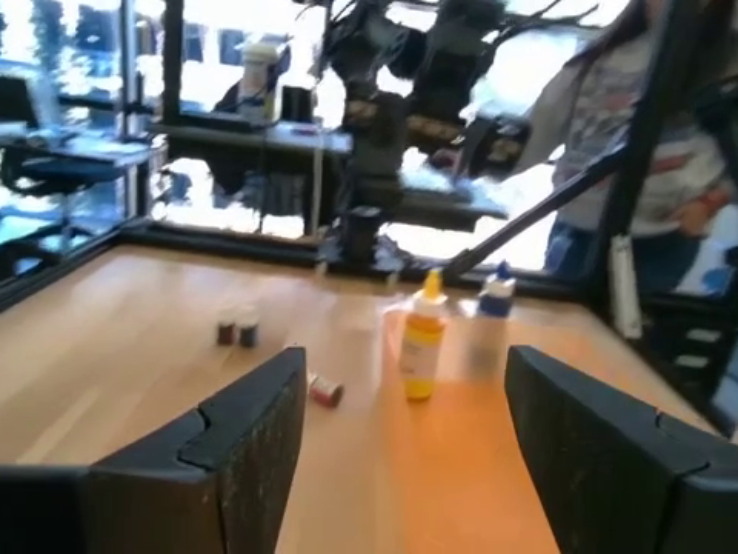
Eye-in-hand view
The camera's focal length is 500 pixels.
Of the spot at column 478, row 174 and the spot at column 217, row 177, the one farther from the camera is the spot at column 217, row 177.
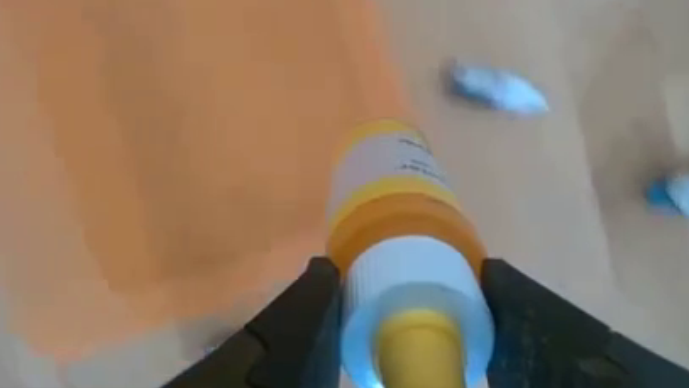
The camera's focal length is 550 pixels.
Of the spot at column 264, row 104 and the spot at column 386, row 214, the one farther from the camera is the spot at column 264, row 104.
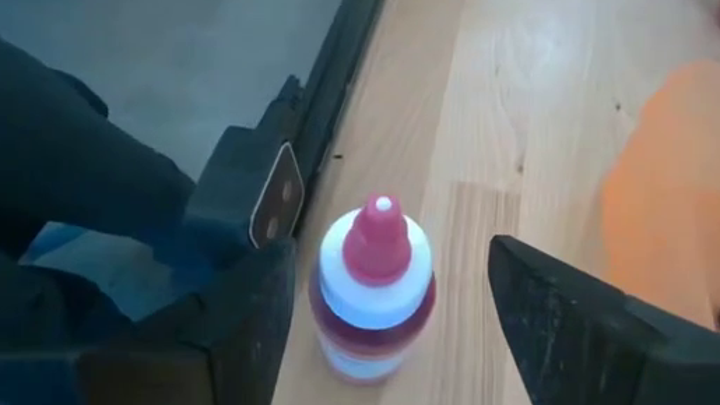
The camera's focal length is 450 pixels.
Of the spot at column 491, row 214 and the spot at column 3, row 372, the one farther from the camera is the spot at column 491, row 214.
